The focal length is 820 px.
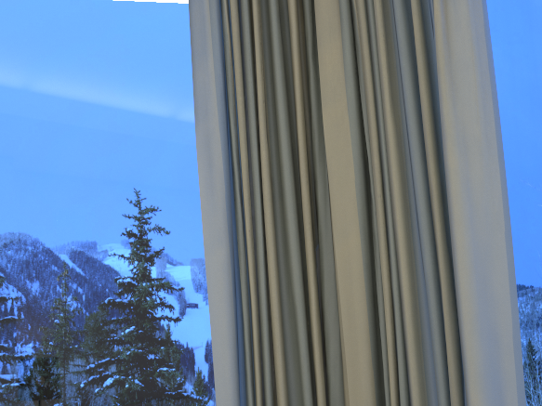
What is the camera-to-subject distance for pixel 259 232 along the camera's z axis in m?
1.53

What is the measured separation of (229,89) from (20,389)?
721mm

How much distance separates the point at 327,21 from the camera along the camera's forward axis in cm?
154

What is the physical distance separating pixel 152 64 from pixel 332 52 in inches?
15.9

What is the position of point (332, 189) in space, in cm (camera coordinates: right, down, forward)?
(11, -2, 148)

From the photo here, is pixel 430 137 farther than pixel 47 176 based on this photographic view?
No

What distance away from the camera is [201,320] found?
1.62 meters

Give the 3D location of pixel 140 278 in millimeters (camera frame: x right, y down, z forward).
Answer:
(-261, 151, 1636)

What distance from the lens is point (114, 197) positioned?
1.67 metres

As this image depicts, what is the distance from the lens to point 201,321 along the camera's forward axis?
63.7 inches

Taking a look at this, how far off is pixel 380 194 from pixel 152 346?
0.55 metres

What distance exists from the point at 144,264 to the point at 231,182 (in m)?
0.25

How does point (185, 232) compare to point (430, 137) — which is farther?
point (185, 232)

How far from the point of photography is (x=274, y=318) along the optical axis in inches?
58.9

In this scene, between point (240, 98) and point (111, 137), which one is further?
point (111, 137)

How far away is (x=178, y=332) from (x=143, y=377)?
11 cm

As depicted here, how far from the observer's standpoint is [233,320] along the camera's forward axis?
4.90 ft

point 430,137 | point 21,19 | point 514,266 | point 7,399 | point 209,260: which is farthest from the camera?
point 21,19

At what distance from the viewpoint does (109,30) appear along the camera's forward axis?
1.73 meters

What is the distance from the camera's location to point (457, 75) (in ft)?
4.41

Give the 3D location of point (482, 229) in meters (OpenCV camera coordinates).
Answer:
(0.33, 0.04, 1.30)

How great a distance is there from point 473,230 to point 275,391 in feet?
1.58

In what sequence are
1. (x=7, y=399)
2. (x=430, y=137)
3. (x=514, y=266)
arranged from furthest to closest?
(x=7, y=399), (x=430, y=137), (x=514, y=266)
